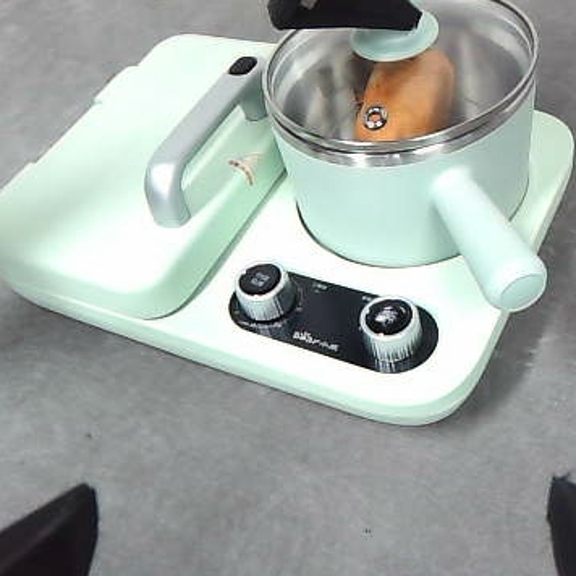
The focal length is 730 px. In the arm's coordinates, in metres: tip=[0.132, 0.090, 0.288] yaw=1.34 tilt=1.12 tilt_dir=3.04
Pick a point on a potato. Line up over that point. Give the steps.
Potato: pixel (405, 97)
Where the gripper would land: below the image
Gap right in the image ≈ 0.018 m
Gap up in the image ≈ 0.312 m
Image right, in the arm's axes = (cos(yaw), sin(yaw)) = (cos(1.34), sin(1.34)) = (0.229, 0.973)
Image up, in the arm's axes = (-sin(yaw), cos(yaw)) = (-0.973, 0.229)
Move = gap right × image right + gap up × image up = 0.018 × (0.229, 0.973) + 0.312 × (-0.973, 0.229) = (-0.299, 0.089) m
Target = tip + move = (0.132, 0.090) + (-0.299, 0.089) = (-0.167, 0.179) m
Distance to move = √((-0.299)² + 0.089²) = 0.312 m
Lined up before the move (within 0.02 m)? 0.312 ≥ 0.02, so no
